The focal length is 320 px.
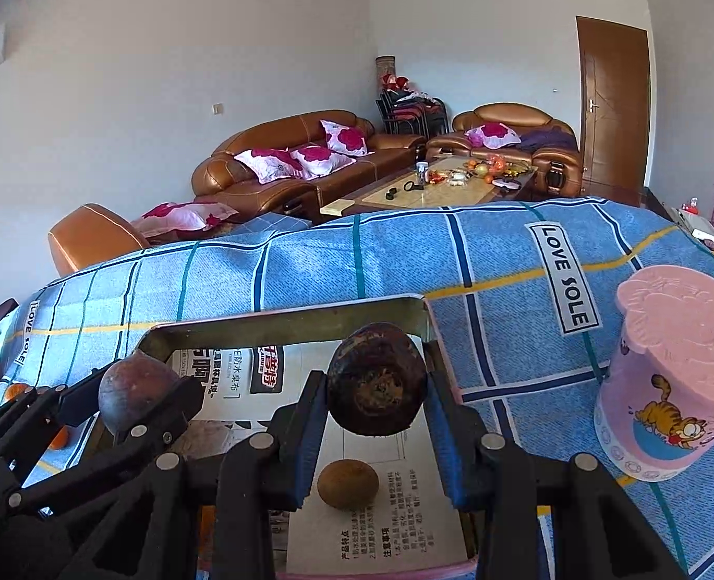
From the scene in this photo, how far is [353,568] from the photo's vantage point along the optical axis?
0.334ft

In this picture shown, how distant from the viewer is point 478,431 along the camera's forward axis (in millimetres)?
78

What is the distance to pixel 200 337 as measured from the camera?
0.692 ft

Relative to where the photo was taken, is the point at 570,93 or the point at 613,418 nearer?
the point at 613,418

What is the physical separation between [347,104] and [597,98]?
3006 millimetres

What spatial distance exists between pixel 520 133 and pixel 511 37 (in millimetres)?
1385

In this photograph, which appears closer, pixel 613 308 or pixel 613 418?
pixel 613 418

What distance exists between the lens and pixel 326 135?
2710 millimetres

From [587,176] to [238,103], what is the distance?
3.880 m

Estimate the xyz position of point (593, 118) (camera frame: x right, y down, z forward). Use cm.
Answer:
(271.2, -202.8, 256.2)

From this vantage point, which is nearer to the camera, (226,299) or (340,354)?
(340,354)

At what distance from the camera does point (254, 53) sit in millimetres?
2237

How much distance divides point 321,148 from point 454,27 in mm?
2588

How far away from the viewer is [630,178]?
2.627 m

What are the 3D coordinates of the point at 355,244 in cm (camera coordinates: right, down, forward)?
(-0.1, -3.5, 24.8)

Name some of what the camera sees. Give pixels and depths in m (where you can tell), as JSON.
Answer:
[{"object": "dark brown fruit", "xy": [376, 385], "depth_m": 0.109}, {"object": "pink cup", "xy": [683, 370]}, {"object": "small brown fruit", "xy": [347, 484], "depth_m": 0.124}]

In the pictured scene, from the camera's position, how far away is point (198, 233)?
126.1cm

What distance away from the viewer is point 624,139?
2.448 m
